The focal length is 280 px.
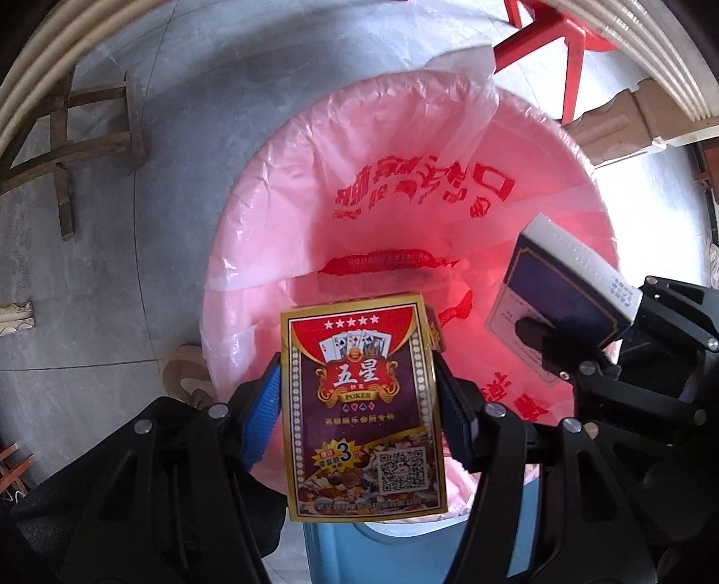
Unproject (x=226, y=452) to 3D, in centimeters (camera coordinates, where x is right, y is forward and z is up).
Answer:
(-3.8, 6.2, -4.6)

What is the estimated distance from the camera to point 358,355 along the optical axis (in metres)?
0.102

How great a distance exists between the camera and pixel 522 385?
0.190m

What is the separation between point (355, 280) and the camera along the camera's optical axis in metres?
0.364

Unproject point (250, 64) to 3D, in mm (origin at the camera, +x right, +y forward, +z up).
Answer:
(-194, 339, 400)

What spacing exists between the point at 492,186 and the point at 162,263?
0.445m

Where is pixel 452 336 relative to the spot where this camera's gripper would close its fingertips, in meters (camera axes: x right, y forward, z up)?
(0.108, 0.176, -0.020)

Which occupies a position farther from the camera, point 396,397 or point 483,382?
point 483,382

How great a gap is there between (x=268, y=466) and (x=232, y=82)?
20.79 inches

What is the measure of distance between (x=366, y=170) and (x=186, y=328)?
357 mm

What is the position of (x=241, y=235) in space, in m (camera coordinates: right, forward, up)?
(-0.048, 0.103, 0.022)

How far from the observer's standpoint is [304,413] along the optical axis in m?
0.095

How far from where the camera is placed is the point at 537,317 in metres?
0.111

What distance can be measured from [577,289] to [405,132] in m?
0.123

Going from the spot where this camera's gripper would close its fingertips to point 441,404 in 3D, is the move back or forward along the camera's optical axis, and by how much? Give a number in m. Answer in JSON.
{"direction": "back", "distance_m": 0.039}

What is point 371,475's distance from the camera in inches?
3.22

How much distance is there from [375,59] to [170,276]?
1.639 ft

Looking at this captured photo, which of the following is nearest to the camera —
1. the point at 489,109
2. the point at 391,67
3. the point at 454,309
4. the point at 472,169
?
the point at 489,109

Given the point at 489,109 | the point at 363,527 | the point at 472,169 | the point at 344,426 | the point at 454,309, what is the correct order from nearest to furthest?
the point at 344,426 → the point at 489,109 → the point at 472,169 → the point at 363,527 → the point at 454,309

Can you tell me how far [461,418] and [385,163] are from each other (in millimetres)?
166

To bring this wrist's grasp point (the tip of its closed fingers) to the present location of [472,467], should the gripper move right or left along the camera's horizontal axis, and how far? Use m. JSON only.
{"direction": "right", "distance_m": 0.033}

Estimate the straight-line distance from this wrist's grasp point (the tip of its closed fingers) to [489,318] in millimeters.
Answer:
82

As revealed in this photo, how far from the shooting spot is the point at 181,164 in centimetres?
34.2

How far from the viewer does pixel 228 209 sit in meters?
0.099

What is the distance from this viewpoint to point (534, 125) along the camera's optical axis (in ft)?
0.381

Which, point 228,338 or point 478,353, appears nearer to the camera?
point 228,338
